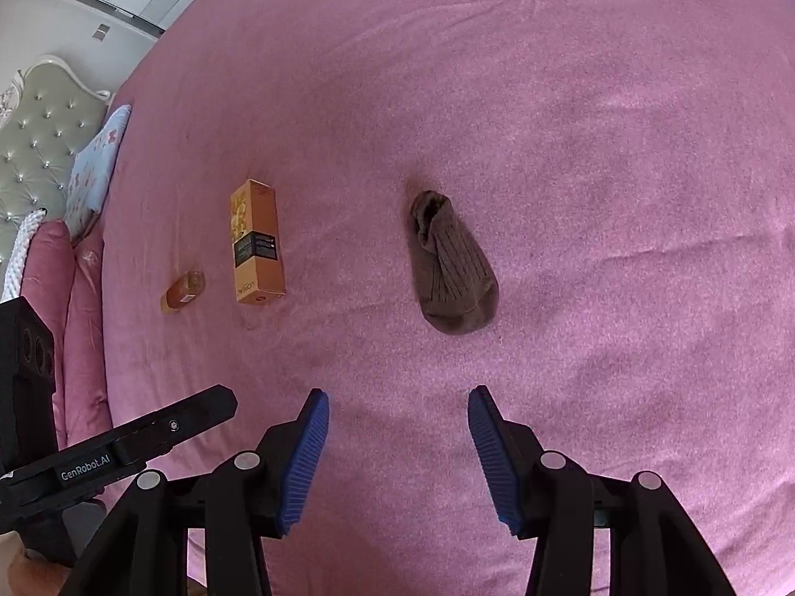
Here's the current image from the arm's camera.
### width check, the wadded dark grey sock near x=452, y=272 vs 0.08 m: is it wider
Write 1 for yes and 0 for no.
0

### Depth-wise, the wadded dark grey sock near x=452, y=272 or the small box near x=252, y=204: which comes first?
Looking at the wadded dark grey sock near x=452, y=272 and the small box near x=252, y=204, what sits nearer the lens is the wadded dark grey sock.

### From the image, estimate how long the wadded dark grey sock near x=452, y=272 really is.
Taking its longest dimension, the wadded dark grey sock near x=452, y=272 measures about 0.101 m.

